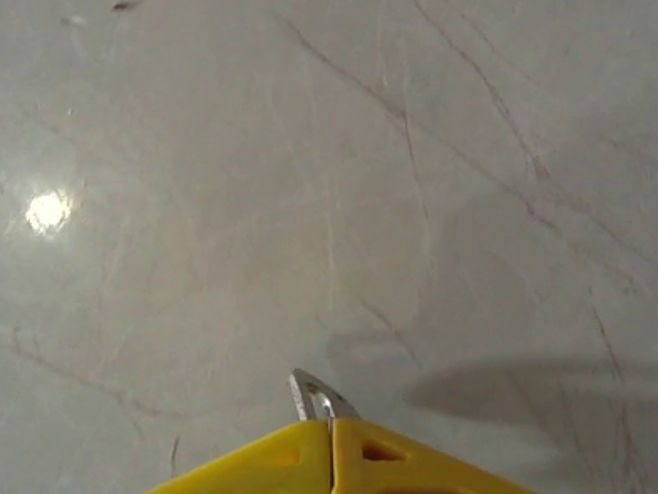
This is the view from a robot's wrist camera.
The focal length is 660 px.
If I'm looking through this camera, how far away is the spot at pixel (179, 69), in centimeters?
11.7 centimeters
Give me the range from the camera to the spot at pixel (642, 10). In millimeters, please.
108 millimeters
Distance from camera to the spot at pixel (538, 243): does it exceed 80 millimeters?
Yep
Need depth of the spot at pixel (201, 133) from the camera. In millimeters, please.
120 millimeters
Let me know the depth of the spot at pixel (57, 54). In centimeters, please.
11.8 centimeters
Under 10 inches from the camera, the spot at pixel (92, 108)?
Yep
